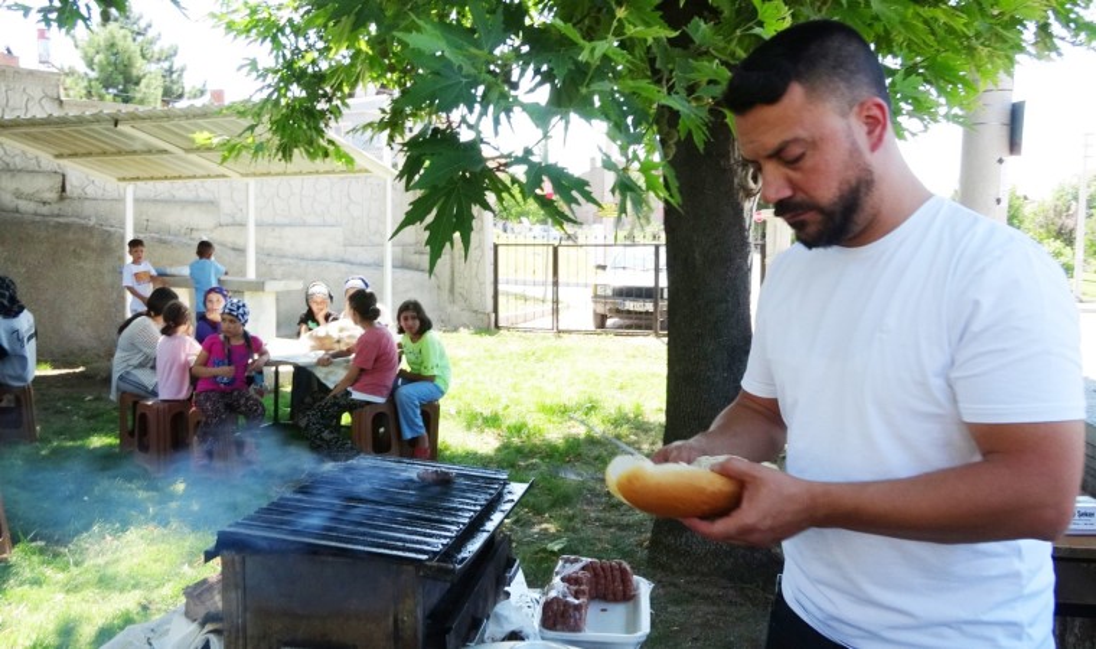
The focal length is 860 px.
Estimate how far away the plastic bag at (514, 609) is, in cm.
398.4
